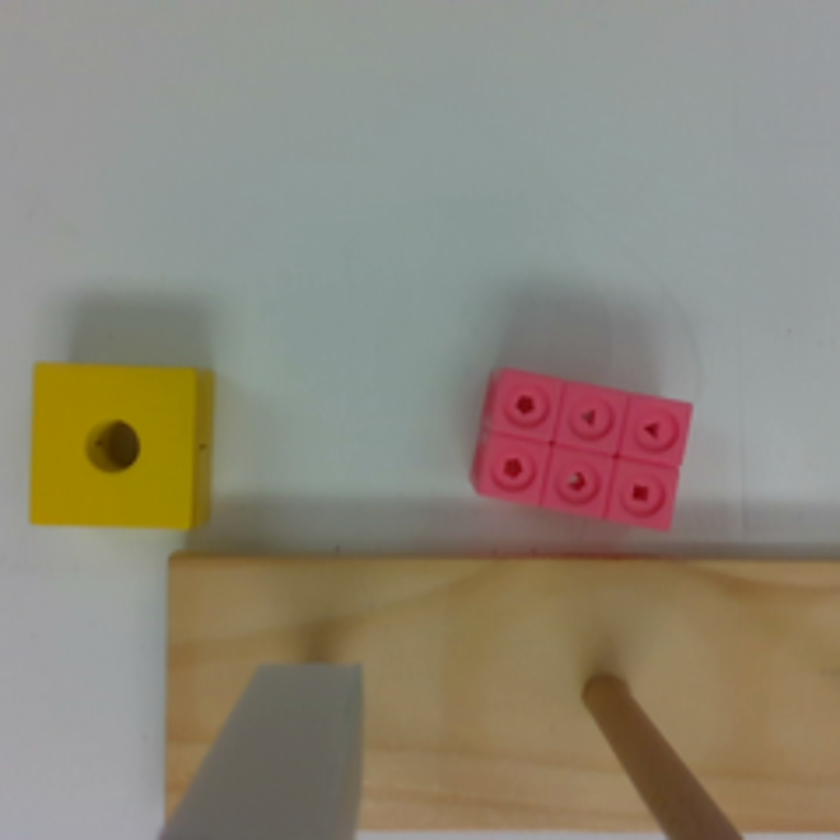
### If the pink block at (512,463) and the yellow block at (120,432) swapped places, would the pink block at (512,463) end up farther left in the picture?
yes

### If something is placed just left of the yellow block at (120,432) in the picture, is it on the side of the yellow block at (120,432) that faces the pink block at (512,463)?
no

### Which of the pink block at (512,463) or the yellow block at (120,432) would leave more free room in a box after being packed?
the pink block

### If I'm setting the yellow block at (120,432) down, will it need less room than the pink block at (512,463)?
no

